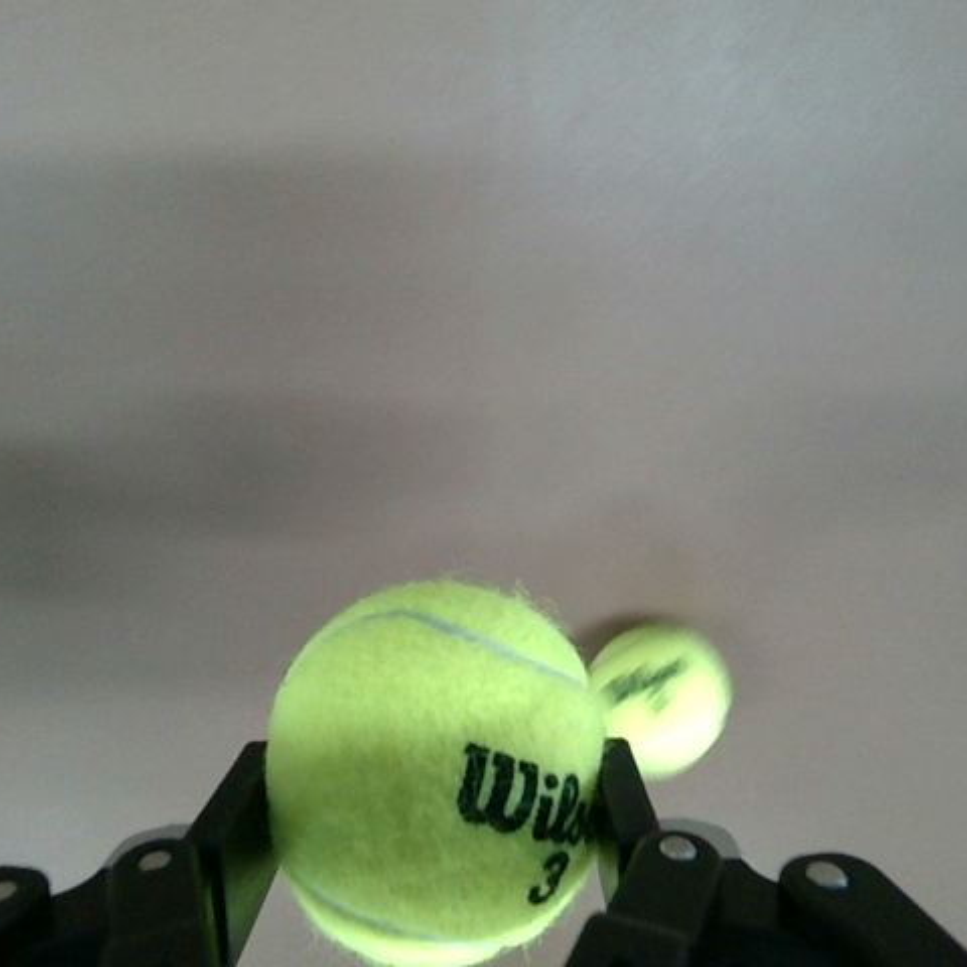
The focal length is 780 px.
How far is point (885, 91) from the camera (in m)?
0.305
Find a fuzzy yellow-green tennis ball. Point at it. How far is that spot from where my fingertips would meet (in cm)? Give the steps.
Where the fingertips would meet: pixel (436, 770), depth ≈ 16.4 cm
Fuzzy yellow-green tennis ball: pixel (436, 790), depth ≈ 12.1 cm
Ahead = object depth − fingertip depth = 12.1 − 16.4 = -4.3 cm
Right of the fingertips ≈ 0.3 cm
Down from the fingertips ≈ -1.2 cm
Distance = √(ahead² + right² + down²) = √((-4.3)² + 0.3² + (-1.2)²) = 4.5 cm
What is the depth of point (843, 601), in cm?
40.0
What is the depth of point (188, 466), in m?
0.363
